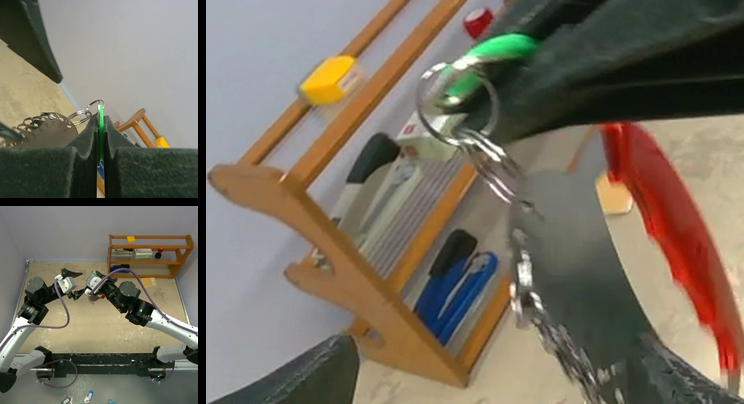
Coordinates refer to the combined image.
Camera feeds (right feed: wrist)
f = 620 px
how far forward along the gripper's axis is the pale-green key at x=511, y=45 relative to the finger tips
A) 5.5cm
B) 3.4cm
B
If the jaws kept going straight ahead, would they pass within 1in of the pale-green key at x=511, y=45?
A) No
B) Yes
A
